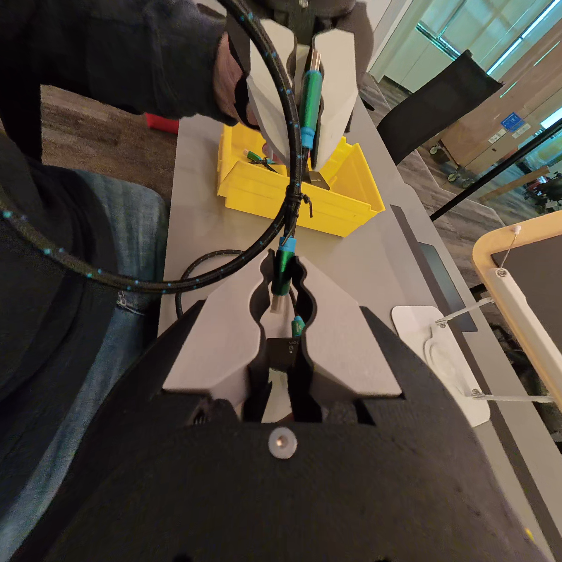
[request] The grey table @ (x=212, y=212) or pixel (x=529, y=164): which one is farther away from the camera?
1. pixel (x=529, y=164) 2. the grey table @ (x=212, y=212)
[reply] 1
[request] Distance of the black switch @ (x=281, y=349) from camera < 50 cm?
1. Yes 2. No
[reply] 1
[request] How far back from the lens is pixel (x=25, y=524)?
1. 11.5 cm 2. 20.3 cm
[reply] 2
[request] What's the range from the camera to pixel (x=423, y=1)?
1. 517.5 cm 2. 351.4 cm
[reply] 2
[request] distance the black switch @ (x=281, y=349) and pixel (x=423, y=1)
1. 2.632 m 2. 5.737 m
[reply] 2
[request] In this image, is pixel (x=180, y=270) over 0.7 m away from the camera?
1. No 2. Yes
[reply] 1
